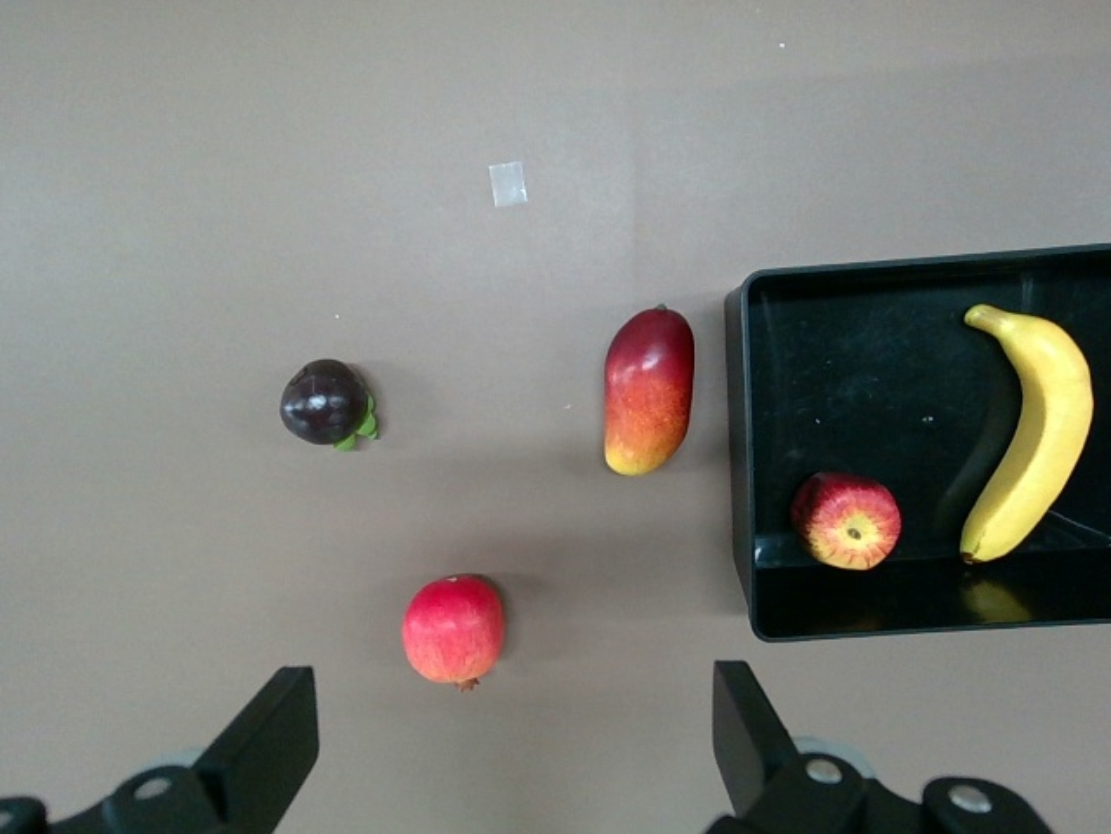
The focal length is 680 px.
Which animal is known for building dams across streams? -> Beavers are known for building dams across streams.
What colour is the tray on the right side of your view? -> The tray is black.
Judging by the image, how wide do you think the pomegranate near [453, 629] is (cm)? Just the number. -> 7.7
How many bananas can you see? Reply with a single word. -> One
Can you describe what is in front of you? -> I see a plain greyish surface with a mango, a pomegranate and a small dark purple fruit with green leaves at its stem lying on it. To the right is a tray holding two more pieces of fruit. The two fingers of my gripper show at the bottom of the view.
